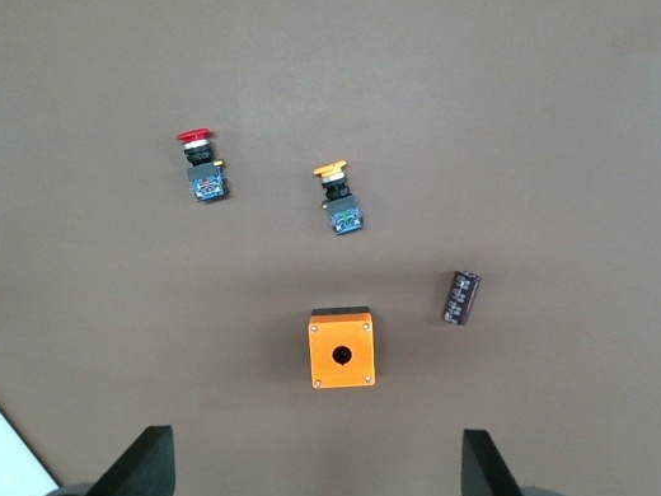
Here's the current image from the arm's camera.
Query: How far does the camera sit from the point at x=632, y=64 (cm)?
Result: 55.2 centimeters.
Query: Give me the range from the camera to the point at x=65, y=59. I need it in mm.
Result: 572 millimeters from the camera.
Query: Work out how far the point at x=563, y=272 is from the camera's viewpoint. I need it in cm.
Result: Approximately 59.3 centimeters.
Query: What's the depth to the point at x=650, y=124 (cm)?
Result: It's 56.1 centimeters away.
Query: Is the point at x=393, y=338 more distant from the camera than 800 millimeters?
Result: nope
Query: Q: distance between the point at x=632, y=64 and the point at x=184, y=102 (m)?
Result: About 0.517 meters, straight-line.
